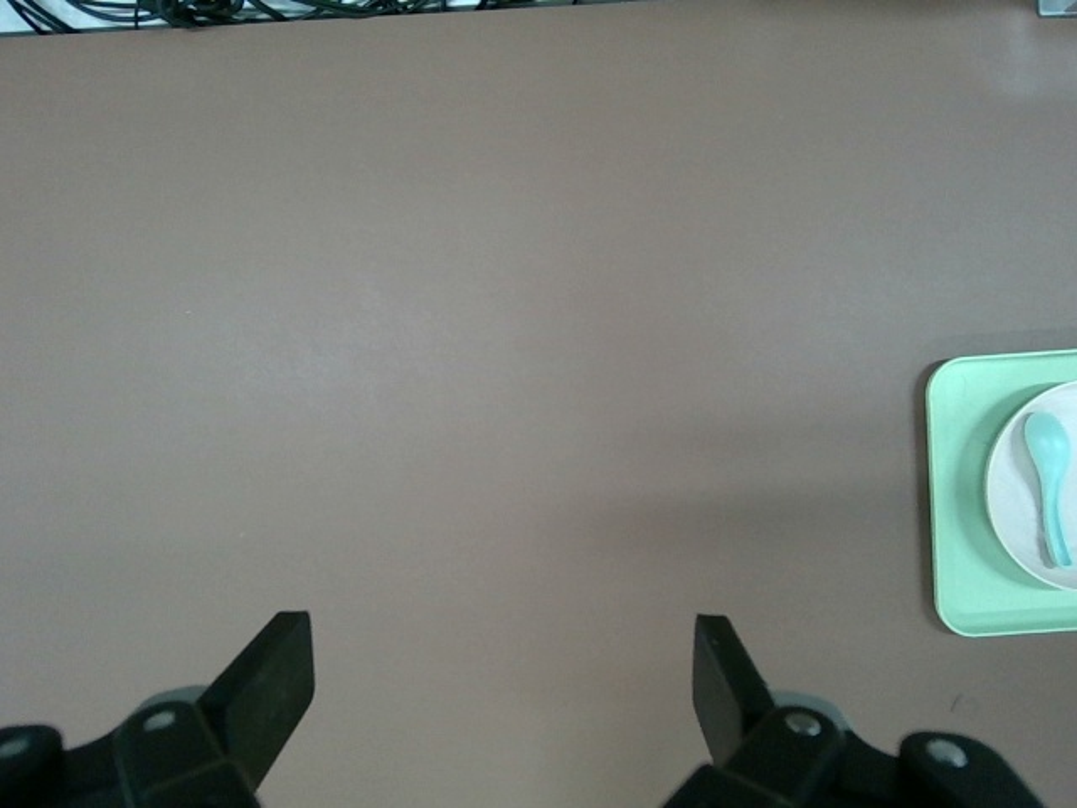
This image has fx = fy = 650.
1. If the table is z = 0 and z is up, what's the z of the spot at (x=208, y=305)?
Its height is 0.0 cm.
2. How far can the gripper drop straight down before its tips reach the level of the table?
The drop is 45.2 cm.
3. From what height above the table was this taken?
The camera is at 61.5 cm.
